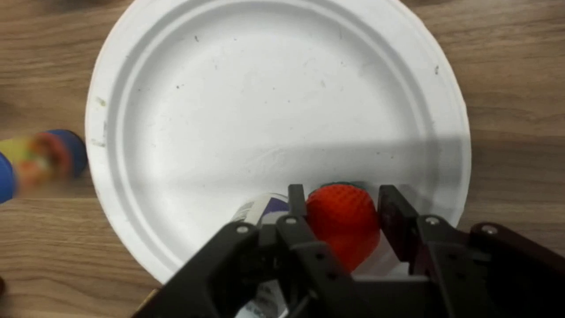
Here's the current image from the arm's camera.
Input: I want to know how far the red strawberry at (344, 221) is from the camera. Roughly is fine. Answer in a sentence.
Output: The red strawberry at (344, 221) has a depth from the camera of 16 cm.
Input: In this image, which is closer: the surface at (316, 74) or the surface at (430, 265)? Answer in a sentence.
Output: Out of the surface at (316, 74) and the surface at (430, 265), closest to the camera is the surface at (430, 265).
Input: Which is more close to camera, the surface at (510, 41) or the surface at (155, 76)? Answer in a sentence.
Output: Of the surface at (510, 41) and the surface at (155, 76), nearest the camera position is the surface at (510, 41).
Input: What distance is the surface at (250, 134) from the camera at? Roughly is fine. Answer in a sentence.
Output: Seen from the camera, the surface at (250, 134) lies at a depth of 20 cm.
